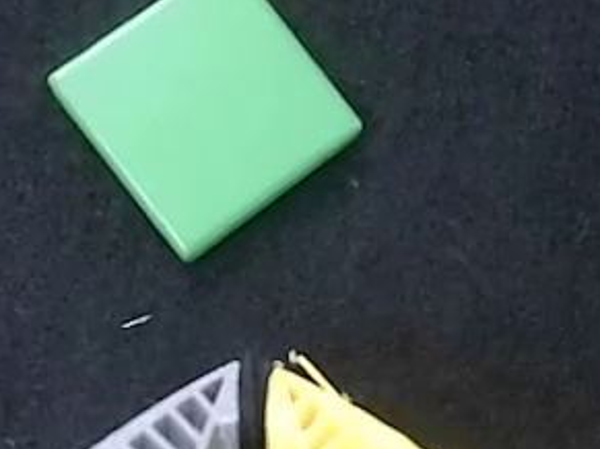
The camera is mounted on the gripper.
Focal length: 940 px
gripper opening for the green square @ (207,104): 0.04 metres
